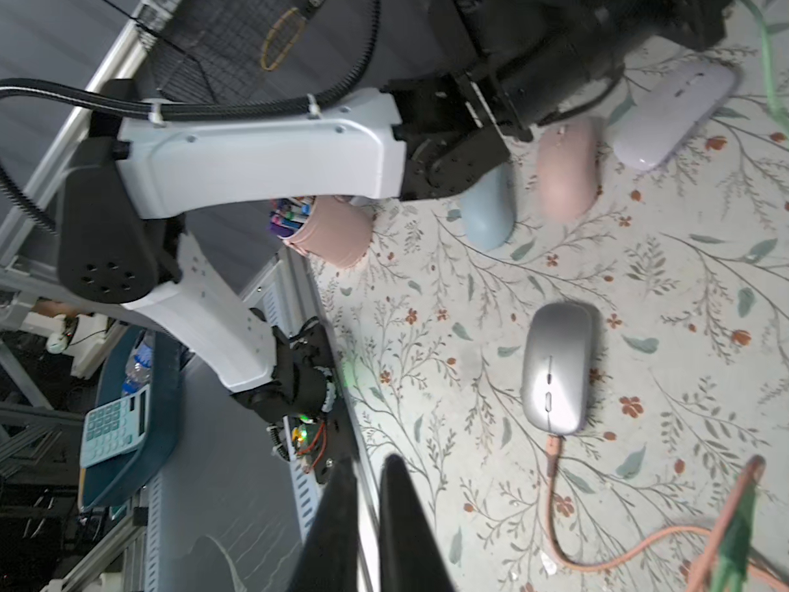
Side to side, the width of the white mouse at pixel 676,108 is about 5.7 centimetres.
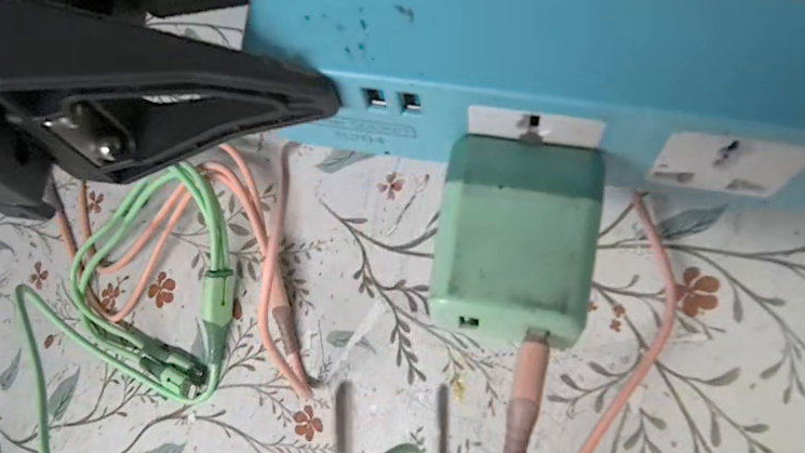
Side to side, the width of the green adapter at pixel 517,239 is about 3.7 centimetres.
